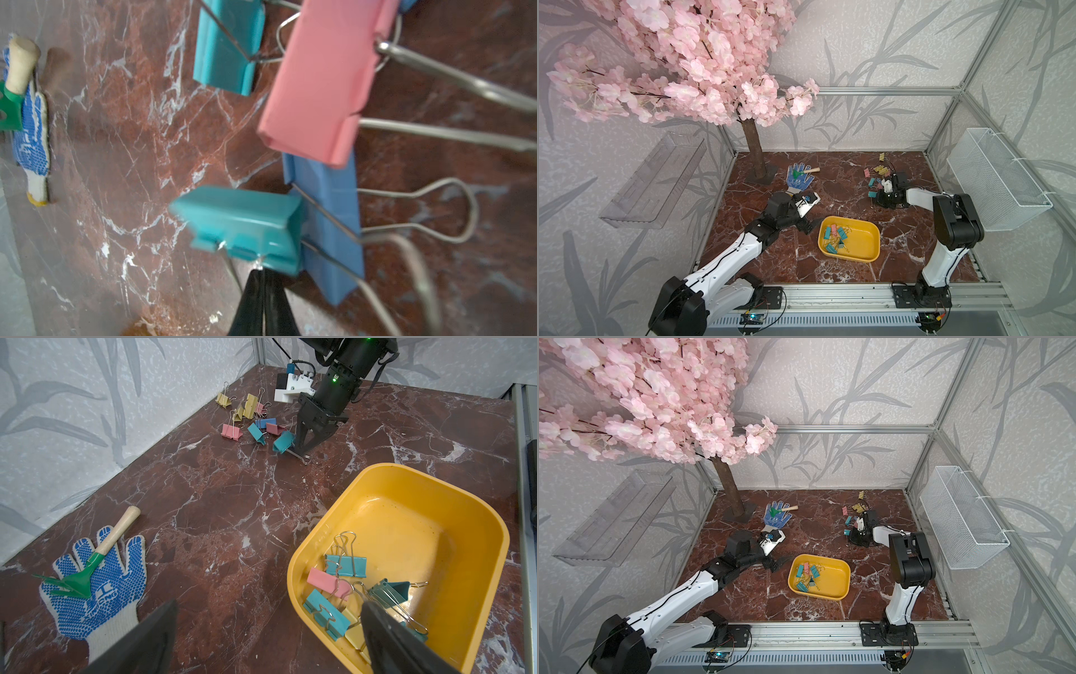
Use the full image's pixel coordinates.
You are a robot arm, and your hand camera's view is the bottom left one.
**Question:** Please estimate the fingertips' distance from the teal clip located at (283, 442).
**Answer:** ~13.7 inches

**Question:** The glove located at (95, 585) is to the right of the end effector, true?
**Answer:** no

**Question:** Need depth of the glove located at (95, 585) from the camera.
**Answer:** ~11.5 inches

